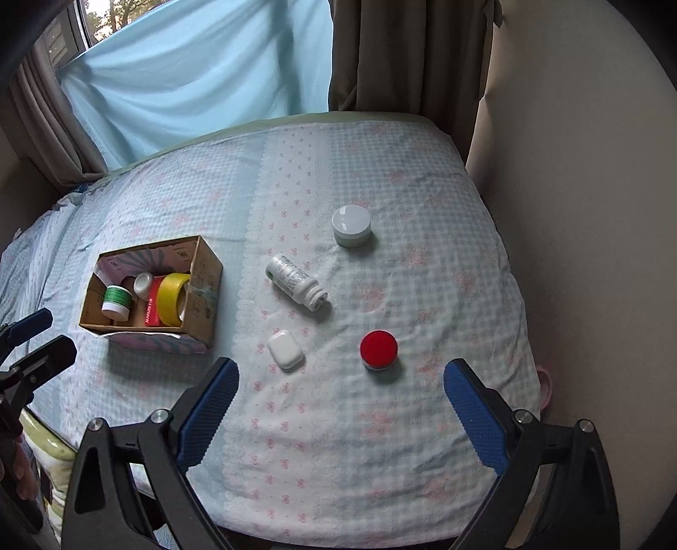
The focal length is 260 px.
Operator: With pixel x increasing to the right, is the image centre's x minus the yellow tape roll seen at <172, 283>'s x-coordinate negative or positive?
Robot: positive
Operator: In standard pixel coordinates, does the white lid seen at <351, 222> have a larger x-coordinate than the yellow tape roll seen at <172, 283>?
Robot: yes
